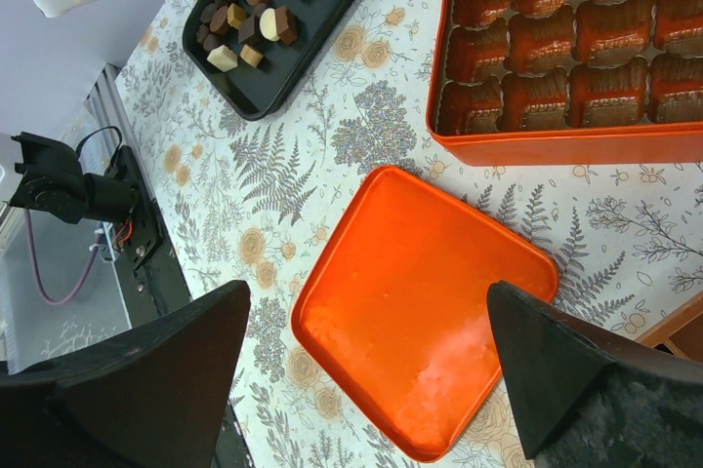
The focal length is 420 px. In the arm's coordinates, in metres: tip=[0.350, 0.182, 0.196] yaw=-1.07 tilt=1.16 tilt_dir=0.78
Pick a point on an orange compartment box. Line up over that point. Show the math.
Orange compartment box: at (686, 136)
Where the gripper would land: (509, 308)
Error right in the image ≈ 0.112 m
Error up in the image ≈ 0.087 m
Image right, in the arm's axes = (cos(yaw), sin(yaw)) = (cos(-1.07), sin(-1.07)) = (0.480, -0.877)
Image up, in the arm's axes = (-sin(yaw), cos(yaw)) = (0.877, 0.480)
Move = error right × image right + error up × image up = 0.112 × (0.480, -0.877) + 0.087 × (0.877, 0.480) = (0.130, -0.056) m
Target = tip + move = (0.350, 0.182) + (0.130, -0.056) = (0.480, 0.126) m
Distance to move = √(0.130² + (-0.056)²) = 0.142 m
Lined up before the move (within 0.02 m)? 0.142 ≥ 0.02, so no
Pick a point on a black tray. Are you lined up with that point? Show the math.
Black tray: at (255, 88)
Where the gripper would land: (509, 308)
Error right in the image ≈ -0.278 m
Error up in the image ≈ 0.264 m
Image right, in the arm's axes = (cos(yaw), sin(yaw)) = (cos(-1.07), sin(-1.07)) = (0.480, -0.877)
Image up, in the arm's axes = (-sin(yaw), cos(yaw)) = (0.877, 0.480)
Move = error right × image right + error up × image up = -0.278 × (0.480, -0.877) + 0.264 × (0.877, 0.480) = (0.098, 0.371) m
Target = tip + move = (0.350, 0.182) + (0.098, 0.371) = (0.448, 0.553) m
Distance to move = √(0.098² + 0.371²) = 0.384 m
Lined up (within 0.02 m)? 0.384 ≥ 0.02, so no
